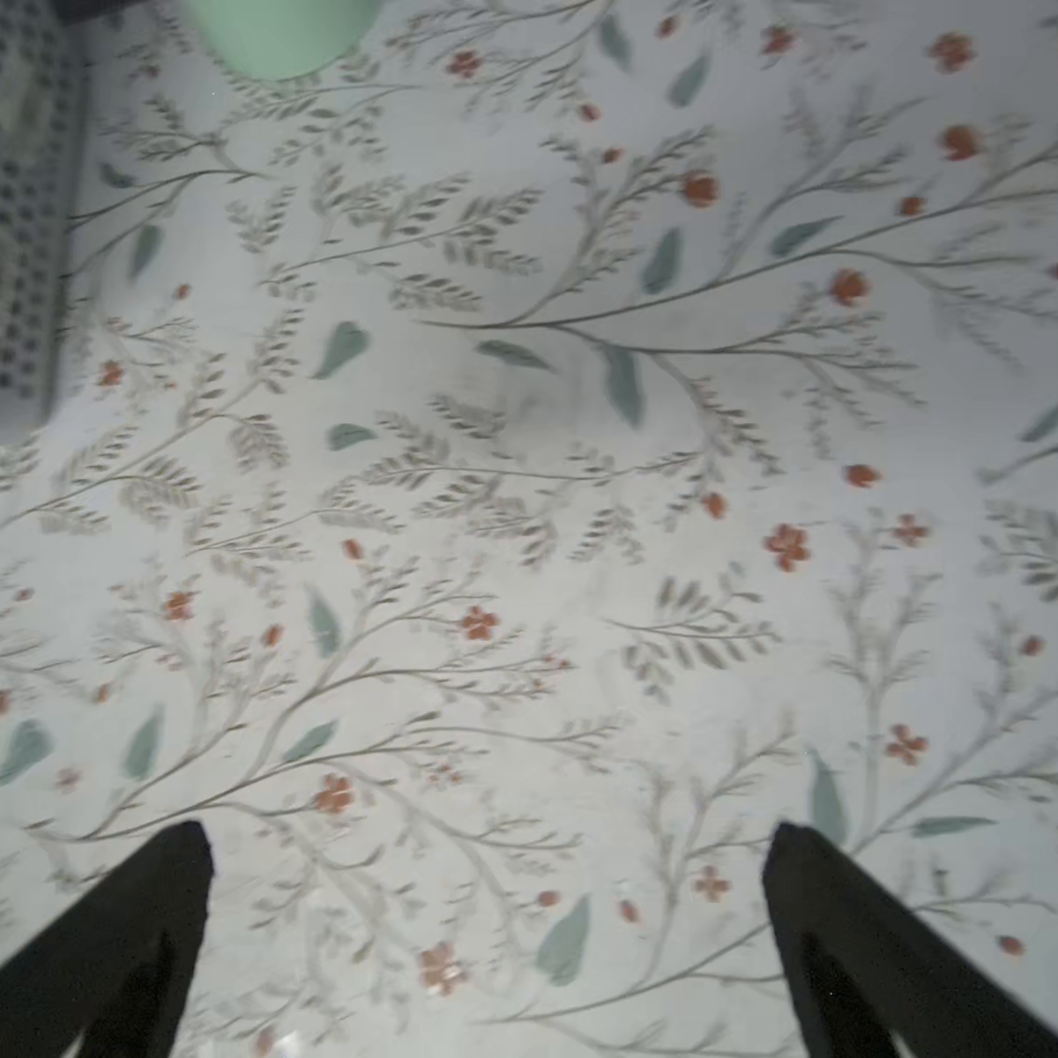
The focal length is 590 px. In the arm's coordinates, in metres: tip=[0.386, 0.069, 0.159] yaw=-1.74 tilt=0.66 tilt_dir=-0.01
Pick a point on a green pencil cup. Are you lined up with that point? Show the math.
Green pencil cup: pixel (276, 38)
Spot straight below the gripper: (549, 729)
Offset right in the image ~ -0.128 m
Offset up in the image ~ 0.300 m
Image right, in the arm's axes = (cos(yaw), sin(yaw)) = (cos(-1.74), sin(-1.74)) = (-0.168, -0.986)
Image up, in the arm's axes = (-sin(yaw), cos(yaw)) = (0.986, -0.168)
Move = offset right * image right + offset up * image up = -0.128 * (-0.168, -0.986) + 0.300 * (0.986, -0.168) = (0.317, 0.076) m
Target = tip + move = (0.386, 0.069) + (0.317, 0.076) = (0.703, 0.145) m
Distance to move = sqrt(0.317**2 + 0.076**2) = 0.326 m
Lined up (within 0.02 m)? 0.326 >= 0.02, so no
